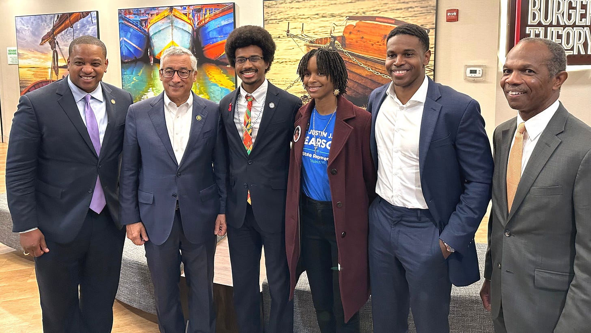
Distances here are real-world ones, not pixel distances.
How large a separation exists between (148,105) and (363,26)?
4.03 meters

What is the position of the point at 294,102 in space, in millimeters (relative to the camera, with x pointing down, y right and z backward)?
(-339, -5, -2398)

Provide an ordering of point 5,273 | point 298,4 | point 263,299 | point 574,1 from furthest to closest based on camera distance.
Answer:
point 298,4 → point 574,1 → point 5,273 → point 263,299

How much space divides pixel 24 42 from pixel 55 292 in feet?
23.7

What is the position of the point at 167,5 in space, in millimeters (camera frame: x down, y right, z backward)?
(-2360, -1882, -6637)

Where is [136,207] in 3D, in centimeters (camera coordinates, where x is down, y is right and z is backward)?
(21, -82, -234)

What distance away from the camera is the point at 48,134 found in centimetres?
222

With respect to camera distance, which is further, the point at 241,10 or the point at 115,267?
the point at 241,10

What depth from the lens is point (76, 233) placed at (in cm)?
227

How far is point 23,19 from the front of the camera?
7.91m

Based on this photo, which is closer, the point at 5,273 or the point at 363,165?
the point at 363,165

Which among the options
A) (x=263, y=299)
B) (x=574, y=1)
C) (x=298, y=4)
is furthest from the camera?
(x=298, y=4)

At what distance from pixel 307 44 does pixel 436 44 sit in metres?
1.65

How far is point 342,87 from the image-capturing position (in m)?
2.18

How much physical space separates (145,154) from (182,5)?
4.88m

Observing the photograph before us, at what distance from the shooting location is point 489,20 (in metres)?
5.28

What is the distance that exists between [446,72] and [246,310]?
4.21m

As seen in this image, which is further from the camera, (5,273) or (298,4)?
(298,4)

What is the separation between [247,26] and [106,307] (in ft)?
5.63

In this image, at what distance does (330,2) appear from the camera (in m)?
5.83

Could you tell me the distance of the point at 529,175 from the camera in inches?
62.5

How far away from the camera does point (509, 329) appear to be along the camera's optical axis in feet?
5.56

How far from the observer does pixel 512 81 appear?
1621mm
